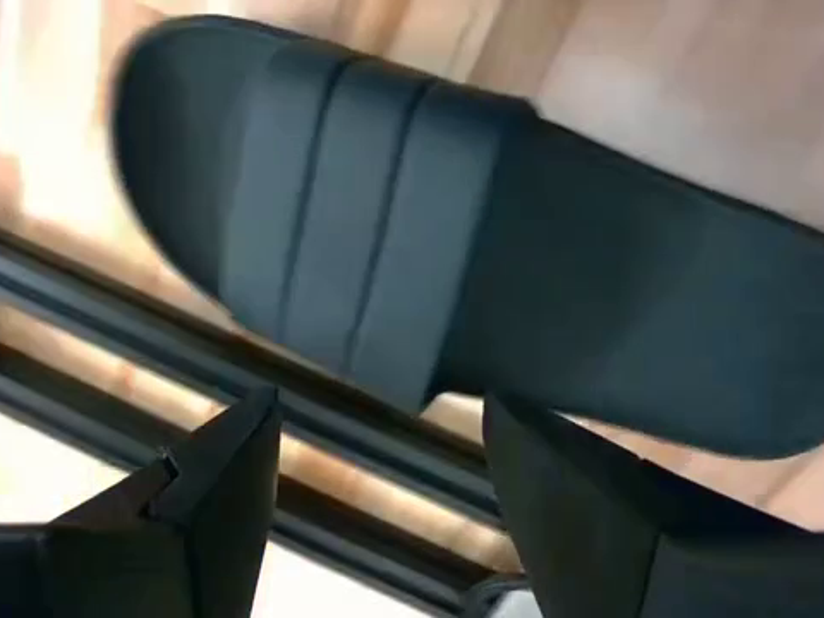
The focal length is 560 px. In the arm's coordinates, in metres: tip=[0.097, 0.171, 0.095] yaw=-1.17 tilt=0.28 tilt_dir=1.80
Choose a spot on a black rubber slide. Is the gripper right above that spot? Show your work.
Black rubber slide: at (424, 237)
Spot straight below the gripper: (421, 323)
Error right in the picture ≈ 0.000 m
Error up in the picture ≈ 0.025 m
Picture right, in the arm's axes = (cos(yaw), sin(yaw)) = (cos(-1.17), sin(-1.17)) = (0.390, -0.921)
Picture up, in the arm's axes = (-sin(yaw), cos(yaw)) = (0.921, 0.390)
Move = error right × picture right + error up × picture up = 0.000 × (0.390, -0.921) + 0.025 × (0.921, 0.390) = (0.023, 0.010) m
Target = tip + move = (0.097, 0.171) + (0.023, 0.010) = (0.120, 0.181) m
Length of the move = √(0.023² + 0.010²) = 0.025 m
Lined up (within 0.02 m)? 0.025 ≥ 0.02, so no
